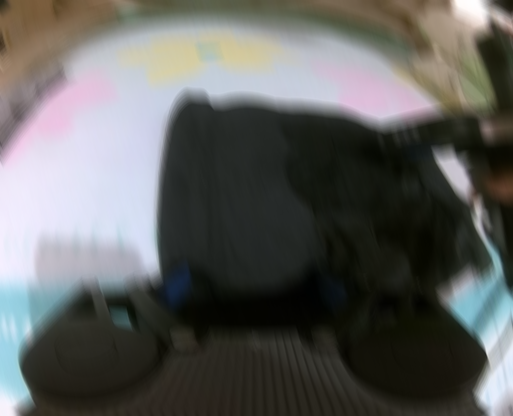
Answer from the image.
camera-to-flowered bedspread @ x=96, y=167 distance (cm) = 19
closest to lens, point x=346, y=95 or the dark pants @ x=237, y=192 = dark pants @ x=237, y=192
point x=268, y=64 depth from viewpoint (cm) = 35
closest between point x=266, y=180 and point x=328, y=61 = point x=266, y=180
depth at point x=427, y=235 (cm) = 16
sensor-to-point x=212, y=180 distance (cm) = 17
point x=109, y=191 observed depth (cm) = 18
